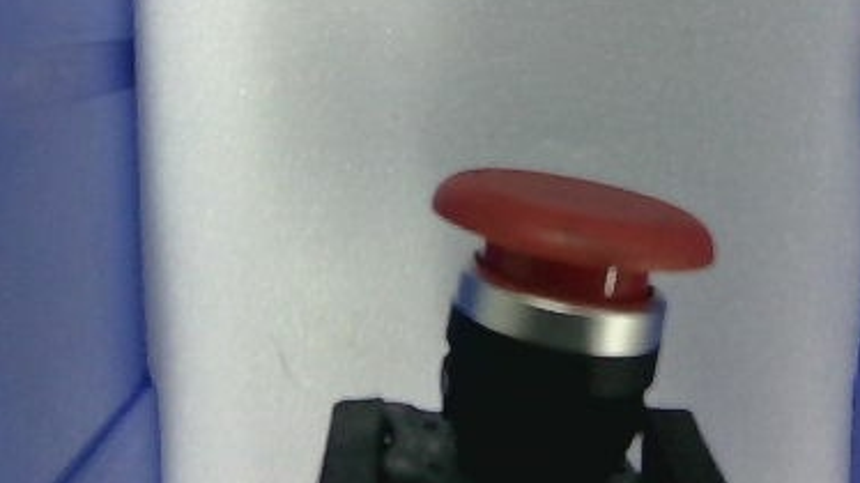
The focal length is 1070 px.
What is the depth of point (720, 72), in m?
0.253
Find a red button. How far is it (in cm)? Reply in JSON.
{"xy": [569, 240], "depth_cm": 14.4}
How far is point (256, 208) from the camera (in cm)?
25.6
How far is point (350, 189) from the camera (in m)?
0.255
